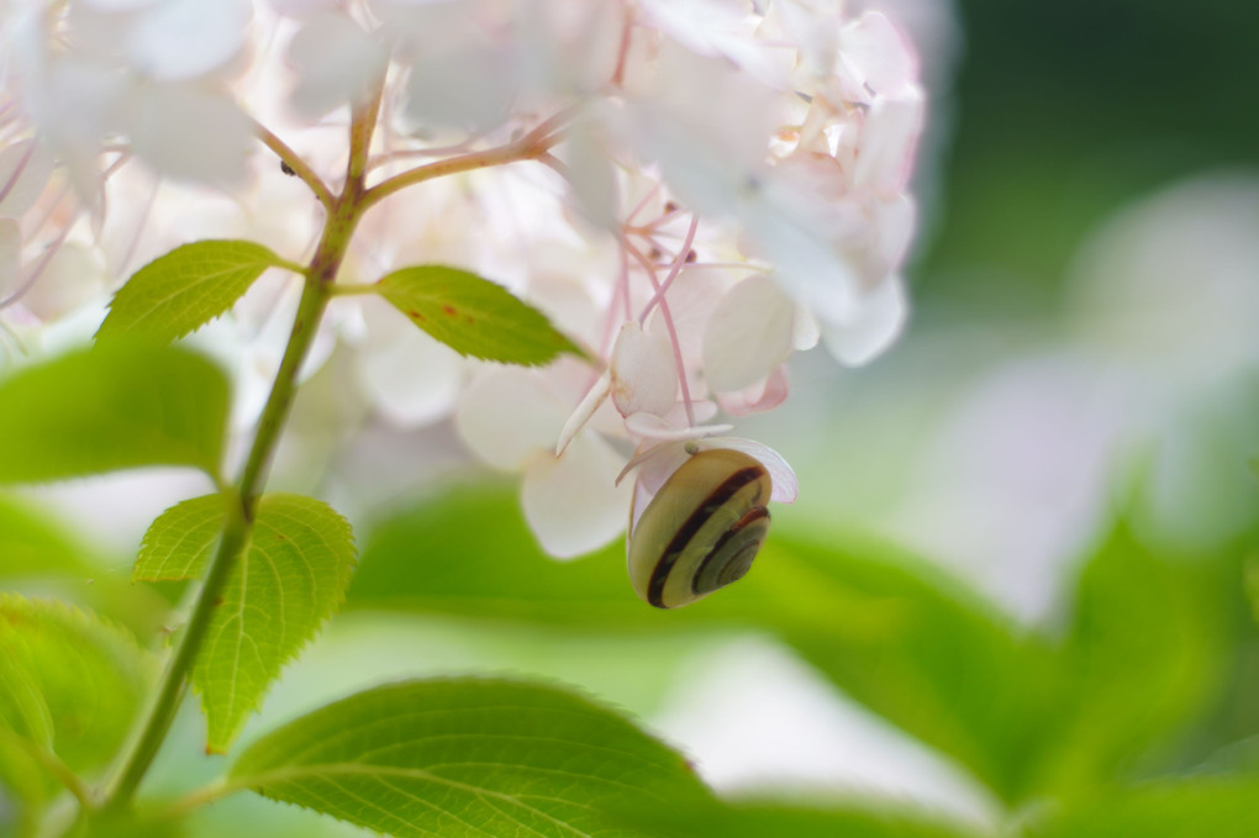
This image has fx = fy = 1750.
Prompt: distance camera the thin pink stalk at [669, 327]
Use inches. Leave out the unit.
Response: 7.8

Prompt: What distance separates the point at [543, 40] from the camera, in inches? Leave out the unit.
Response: 6.6

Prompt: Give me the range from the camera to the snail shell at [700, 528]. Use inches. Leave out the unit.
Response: 7.4

